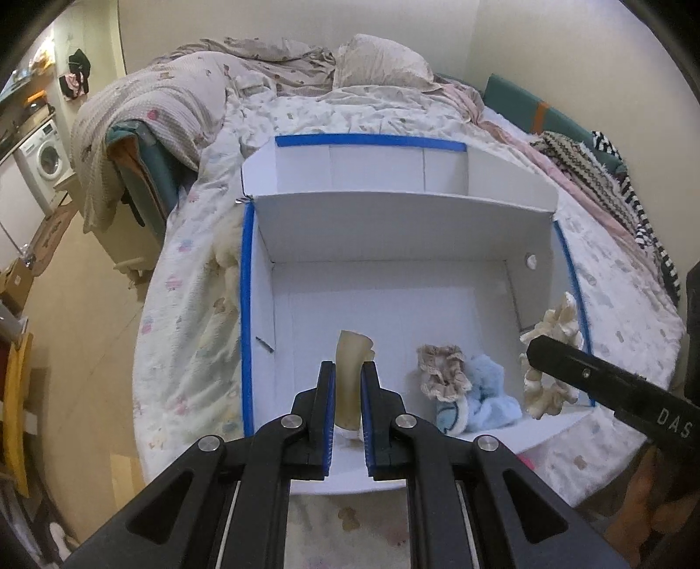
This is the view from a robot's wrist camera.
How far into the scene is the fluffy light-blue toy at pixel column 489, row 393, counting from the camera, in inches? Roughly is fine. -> 10 in
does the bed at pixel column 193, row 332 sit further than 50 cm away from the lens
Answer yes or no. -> No
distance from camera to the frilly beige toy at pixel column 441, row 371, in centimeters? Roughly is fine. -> 27 cm
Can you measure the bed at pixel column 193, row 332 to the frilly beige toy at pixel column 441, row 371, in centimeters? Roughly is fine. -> 30 cm
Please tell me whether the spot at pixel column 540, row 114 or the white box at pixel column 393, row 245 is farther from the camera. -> The spot at pixel column 540, row 114
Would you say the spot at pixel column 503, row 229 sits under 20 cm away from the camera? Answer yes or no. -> No
